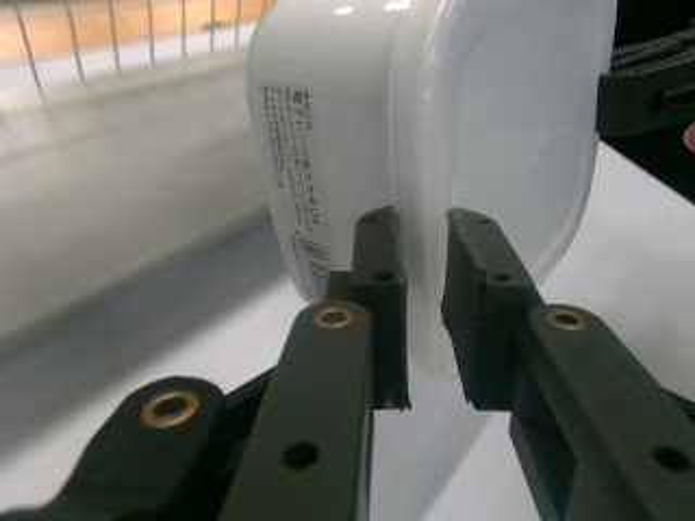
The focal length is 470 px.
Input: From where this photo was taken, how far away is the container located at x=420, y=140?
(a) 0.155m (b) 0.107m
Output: b
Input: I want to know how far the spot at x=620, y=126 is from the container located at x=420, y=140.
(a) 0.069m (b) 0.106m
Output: b
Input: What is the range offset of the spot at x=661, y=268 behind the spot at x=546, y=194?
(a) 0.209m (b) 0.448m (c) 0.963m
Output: a
